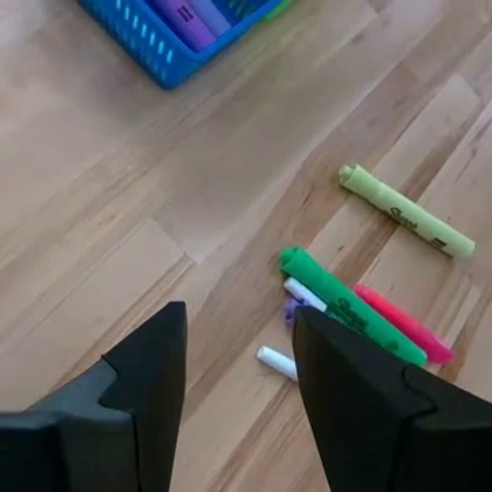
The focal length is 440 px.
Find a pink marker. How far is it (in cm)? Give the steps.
Location: (418, 334)
Endpoints: (362, 284), (446, 361)
Size in pixels = sqrt((446 - 362)^2 + (361 - 284)^2) = 114 px
True size: about 8.3 cm
Distance from the camera = focal length * true size / size in pixels = 440 * 8.3 / 114 = 32.0 cm
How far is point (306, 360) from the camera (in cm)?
9.6
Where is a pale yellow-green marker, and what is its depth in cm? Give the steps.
Location: (440, 234)
Endpoints: (341, 169), (471, 255)
Size in pixels = sqrt((471 - 341)^2 + (255 - 169)^2) = 156 px
True size: about 12.2 cm
Distance from the camera = focal length * true size / size in pixels = 440 * 12.2 / 156 = 34.4 cm
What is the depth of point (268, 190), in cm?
30.8
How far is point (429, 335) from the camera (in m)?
0.311
